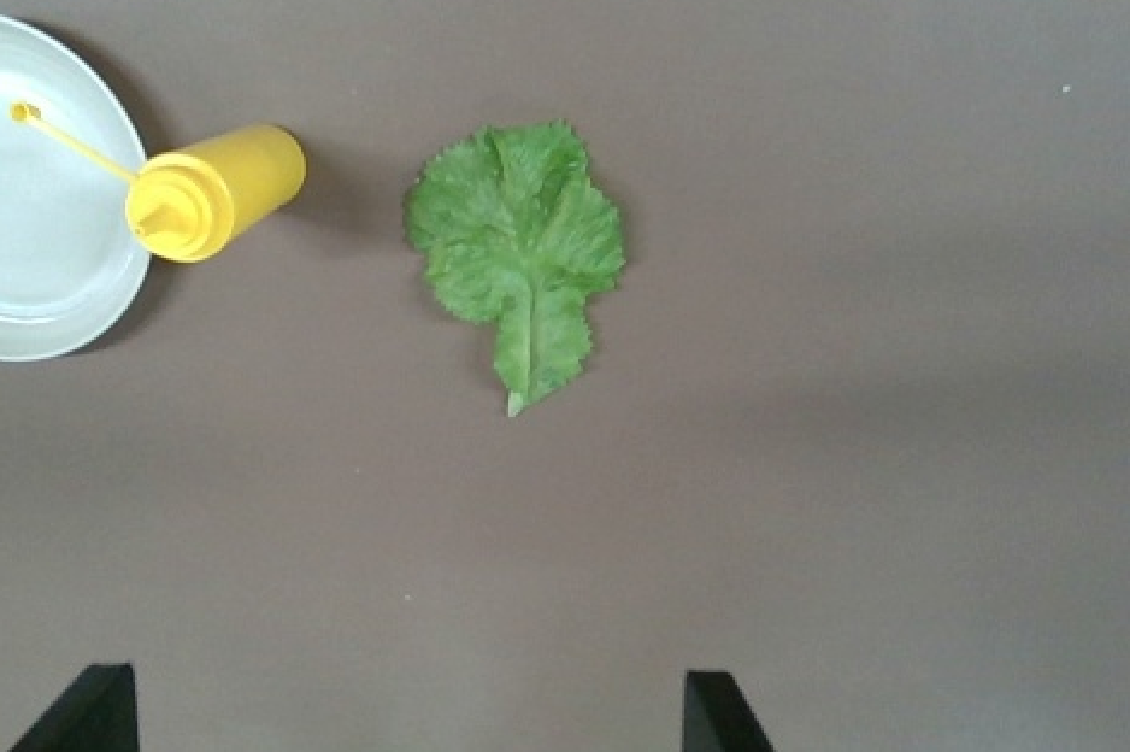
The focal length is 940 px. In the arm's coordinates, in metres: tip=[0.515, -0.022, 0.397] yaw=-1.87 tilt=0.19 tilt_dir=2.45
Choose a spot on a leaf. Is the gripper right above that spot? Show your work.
Leaf: at (509, 218)
Spot straight below the gripper: (502, 268)
Offset right in the image ≈ 0.003 m
Offset up in the image ≈ 0.028 m
Image right, in the arm's axes = (cos(yaw), sin(yaw)) = (cos(-1.87), sin(-1.87)) = (-0.295, -0.956)
Image up, in the arm's axes = (-sin(yaw), cos(yaw)) = (0.956, -0.295)
Move = offset right × image right + offset up × image up = 0.003 × (-0.295, -0.956) + 0.028 × (0.956, -0.295) = (0.026, -0.011) m
Target = tip + move = (0.515, -0.022) + (0.026, -0.011) = (0.541, -0.033) m
Length of the move = √(0.026² + (-0.011)²) = 0.028 m
Lined up (within 0.02 m)? 0.028 ≥ 0.02, so no
